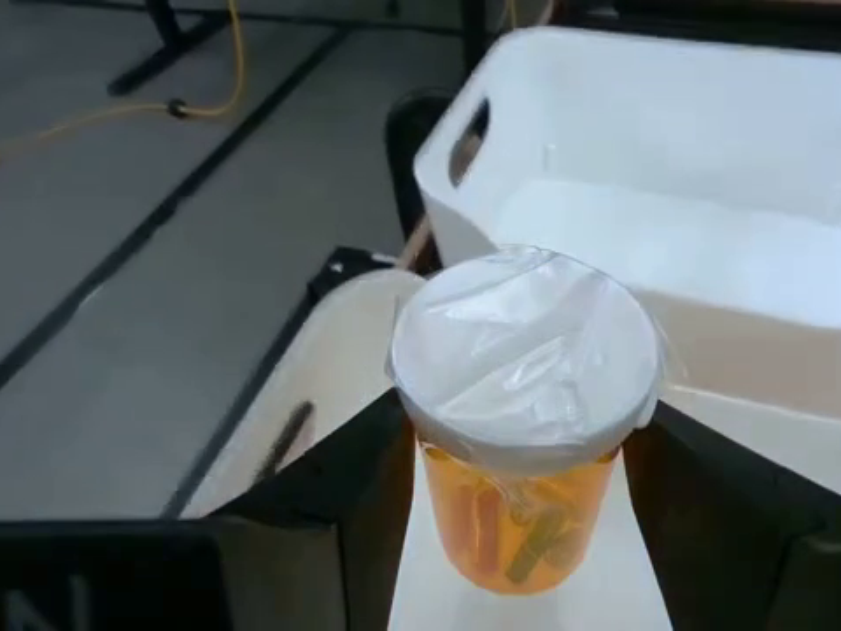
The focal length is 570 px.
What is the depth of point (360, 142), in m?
1.902
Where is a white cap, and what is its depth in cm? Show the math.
Pixel: (528, 353)
Edge pixels: (404, 399), (652, 324)
Span in the image = sqrt((652 - 404)^2 + (399 - 324)^2) = 259 px
Real span ≈ 4.3 cm
Depth = focal length * real span / span in the image = 570 * 4.3 / 259 = 9.5 cm
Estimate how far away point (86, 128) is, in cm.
207.7
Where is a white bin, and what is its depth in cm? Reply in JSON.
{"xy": [729, 169], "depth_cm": 28.6}
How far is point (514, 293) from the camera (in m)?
0.099
